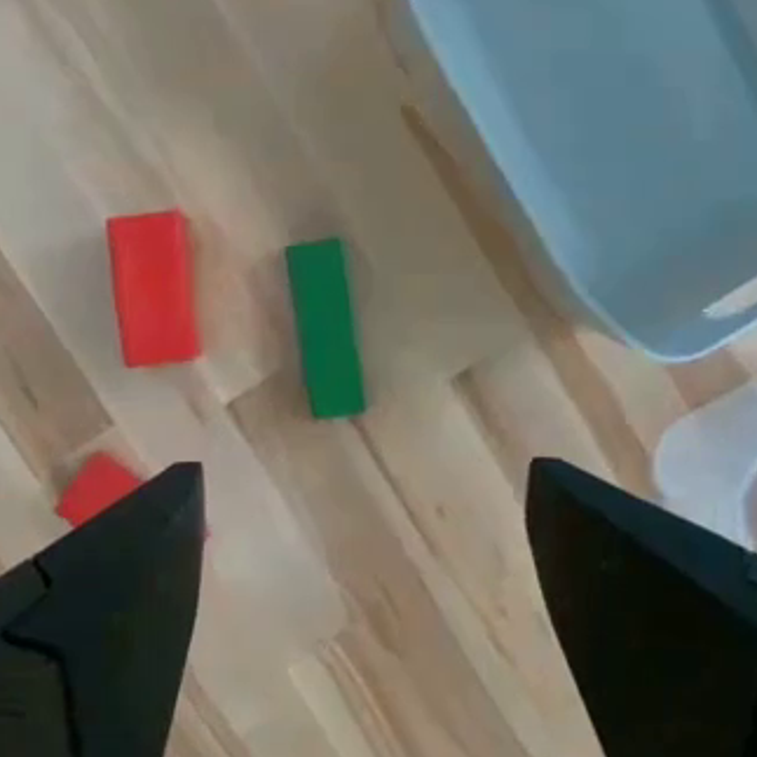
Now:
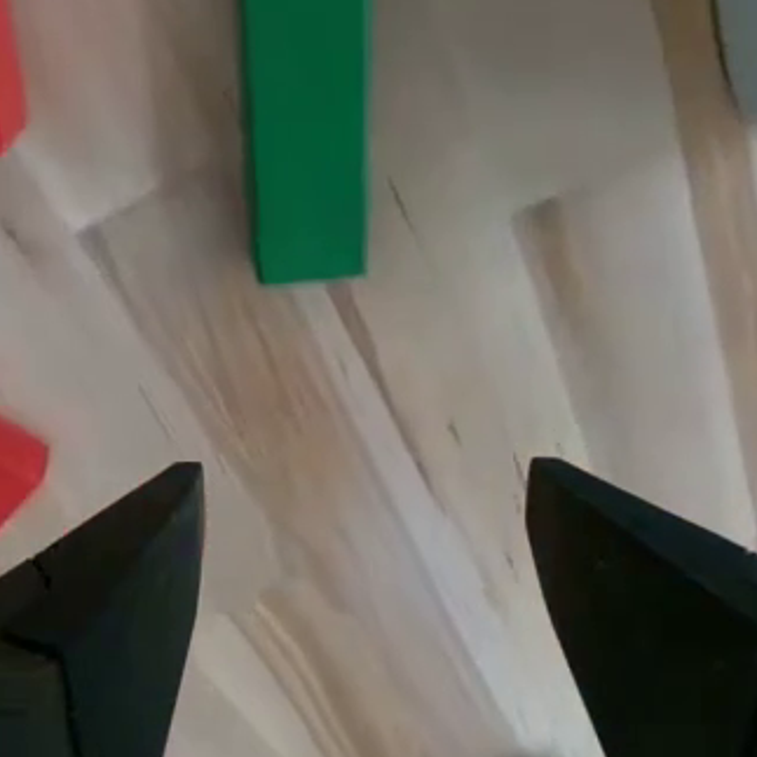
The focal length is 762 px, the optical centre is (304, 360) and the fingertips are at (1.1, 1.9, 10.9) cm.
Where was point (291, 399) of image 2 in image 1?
[340, 495]
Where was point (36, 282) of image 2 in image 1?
[204, 432]
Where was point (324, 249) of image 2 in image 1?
[344, 396]
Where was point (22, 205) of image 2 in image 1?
[198, 392]
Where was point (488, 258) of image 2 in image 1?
[438, 405]
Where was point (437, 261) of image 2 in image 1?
[409, 407]
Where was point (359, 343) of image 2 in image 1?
[376, 458]
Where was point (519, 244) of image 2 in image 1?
[455, 394]
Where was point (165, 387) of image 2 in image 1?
[271, 491]
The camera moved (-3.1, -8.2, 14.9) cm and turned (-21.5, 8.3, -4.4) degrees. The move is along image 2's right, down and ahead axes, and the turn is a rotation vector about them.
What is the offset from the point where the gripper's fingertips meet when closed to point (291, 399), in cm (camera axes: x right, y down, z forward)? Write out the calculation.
Match in image 1: (340, 495)
Lens distortion: small
Corrected for the turn = (340, 495) rotated by (21.5, -8.3, 4.4) degrees = (229, 203)
Shift in y = 203 − 399 = -196 px
Pixels from centre = 203 − 360 = -157 px
Depth = (focal length × move down − pixels from centre × move ahead) / shift = (762 × (-8.2) − (-157) × 14.9) / (-196) = (-6248.4 − (-2339.3)) / (-196) = -3909.1 / (-196) = 19.9 cm
Right of the camera = (x − centre x) × depth / focal length = (291 − 304) × 19.9 / 762 = -0.3 cm
Down from the camera = (y − centre y) × depth / focal length = (399 − 360) × 19.9 / 762 = 1.0 cm
From the fingertips = (right, down, depth) − fingertips = (-0.3, 1.0, 19.9) − (1.1, 1.9, 10.9) = (-1.4, -0.9, 9.0) cm
If I closed now, would that point be between the fingertips? no
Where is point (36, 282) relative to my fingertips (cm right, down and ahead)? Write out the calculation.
Match in image 1: (204, 432)
Lens distortion: small
Corrected for the turn = (204, 432) rotated by (21.5, -8.3, 4.4) degrees = (87, 124)
Shift in y = 124 − 282 = -158 px
Pixels from centre = 124 − 360 = -236 px
Depth = (focal length × move down − pixels from centre × move ahead) / shift = (762 × (-8.2) − (-236) × 14.9) / (-158) = (-6248.4 − (-3516.4)) / (-158) = -2732 / (-158) = 17.3 cm
Right of the camera = (x − centre x) × depth / focal length = (36 − 304) × 17.3 / 762 = -6.1 cm
Down from the camera = (y − centre y) × depth / focal length = (282 − 360) × 17.3 / 762 = -1.8 cm
From the fingertips = (right, down, depth) − fingertips = (-6.1, -1.8, 17.3) − (1.1, 1.9, 10.9) = (-7.2, -3.7, 6.4) cm
If I closed now, would that point be between the fingertips? no
